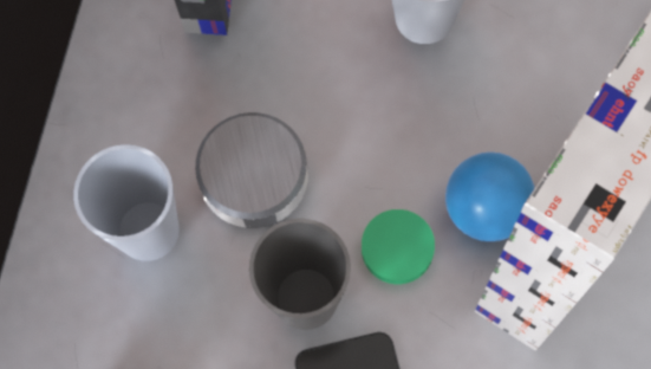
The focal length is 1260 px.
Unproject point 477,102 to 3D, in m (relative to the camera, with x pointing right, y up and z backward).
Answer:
(0.121, 0.065, -0.996)

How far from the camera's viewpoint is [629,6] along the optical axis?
39.98 inches

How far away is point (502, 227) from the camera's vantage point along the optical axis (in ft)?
3.001

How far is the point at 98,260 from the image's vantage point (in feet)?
3.173

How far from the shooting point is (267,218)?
3.104 ft

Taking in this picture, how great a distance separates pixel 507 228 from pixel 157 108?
29.5cm

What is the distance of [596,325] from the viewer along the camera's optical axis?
0.943m

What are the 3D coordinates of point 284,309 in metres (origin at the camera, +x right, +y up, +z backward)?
(-0.031, -0.094, -0.949)

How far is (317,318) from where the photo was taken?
873mm

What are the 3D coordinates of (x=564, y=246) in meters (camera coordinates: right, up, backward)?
(0.129, -0.034, -0.681)

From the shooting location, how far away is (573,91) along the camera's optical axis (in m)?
0.996

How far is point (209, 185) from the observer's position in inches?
37.23

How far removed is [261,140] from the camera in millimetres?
955

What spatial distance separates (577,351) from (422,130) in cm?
20.7
